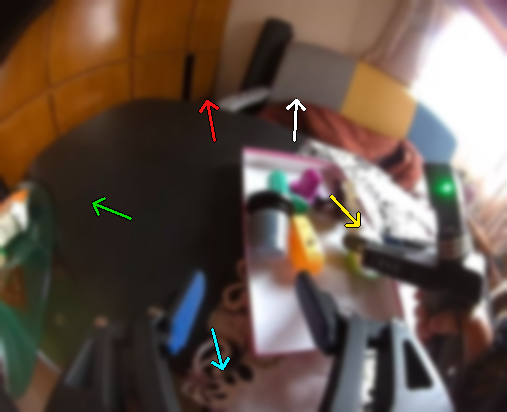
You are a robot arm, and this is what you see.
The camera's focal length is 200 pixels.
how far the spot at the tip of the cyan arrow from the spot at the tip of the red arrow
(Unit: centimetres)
146.2
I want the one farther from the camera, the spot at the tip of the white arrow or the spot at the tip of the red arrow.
spot at the tip of the red arrow
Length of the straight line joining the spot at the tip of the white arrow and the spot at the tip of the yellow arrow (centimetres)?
87.3
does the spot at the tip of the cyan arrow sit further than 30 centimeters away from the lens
no
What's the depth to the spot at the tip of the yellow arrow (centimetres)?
22.5
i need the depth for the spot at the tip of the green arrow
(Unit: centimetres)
22.6
